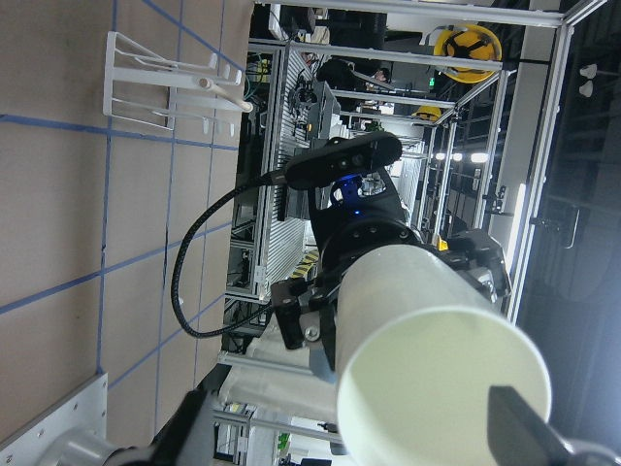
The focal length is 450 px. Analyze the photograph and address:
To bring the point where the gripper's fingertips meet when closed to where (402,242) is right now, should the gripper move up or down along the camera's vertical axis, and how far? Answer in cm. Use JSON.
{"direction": "up", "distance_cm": 5.2}

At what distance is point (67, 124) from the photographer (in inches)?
25.37

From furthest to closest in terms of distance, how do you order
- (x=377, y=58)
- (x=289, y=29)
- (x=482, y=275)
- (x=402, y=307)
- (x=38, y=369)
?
(x=289, y=29) → (x=377, y=58) → (x=38, y=369) → (x=482, y=275) → (x=402, y=307)

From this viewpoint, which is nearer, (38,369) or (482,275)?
(482,275)

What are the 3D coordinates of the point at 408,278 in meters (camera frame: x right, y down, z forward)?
(0.047, 0.021, 0.222)

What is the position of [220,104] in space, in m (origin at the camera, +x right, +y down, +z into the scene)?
(-0.188, -0.265, 0.914)

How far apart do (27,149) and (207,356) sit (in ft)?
3.225

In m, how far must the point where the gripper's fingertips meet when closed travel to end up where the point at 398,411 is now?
0.089

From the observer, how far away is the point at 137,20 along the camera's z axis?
0.777 meters

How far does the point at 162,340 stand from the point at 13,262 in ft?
1.763

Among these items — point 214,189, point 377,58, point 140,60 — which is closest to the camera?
point 140,60

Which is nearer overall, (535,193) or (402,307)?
(402,307)

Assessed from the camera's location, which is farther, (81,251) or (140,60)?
(140,60)

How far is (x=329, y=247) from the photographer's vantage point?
1.146 feet

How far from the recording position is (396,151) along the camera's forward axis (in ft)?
1.161

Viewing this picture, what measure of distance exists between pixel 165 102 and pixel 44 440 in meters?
0.639

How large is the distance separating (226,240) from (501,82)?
4.420ft

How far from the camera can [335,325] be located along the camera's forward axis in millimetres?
323

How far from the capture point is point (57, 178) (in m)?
0.640

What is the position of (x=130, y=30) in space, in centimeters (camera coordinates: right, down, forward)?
(-31.0, -34.7, 76.2)

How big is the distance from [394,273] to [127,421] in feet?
3.050

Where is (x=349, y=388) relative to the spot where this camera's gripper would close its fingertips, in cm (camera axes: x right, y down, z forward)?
(0.6, 1.8, 6.1)

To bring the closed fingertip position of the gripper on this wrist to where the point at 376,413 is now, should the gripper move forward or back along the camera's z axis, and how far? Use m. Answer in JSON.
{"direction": "forward", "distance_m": 0.072}

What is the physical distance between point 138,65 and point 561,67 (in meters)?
1.131

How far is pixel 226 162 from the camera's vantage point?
1.339 metres

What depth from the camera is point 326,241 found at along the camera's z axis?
360 mm

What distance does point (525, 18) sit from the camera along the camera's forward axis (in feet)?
4.067
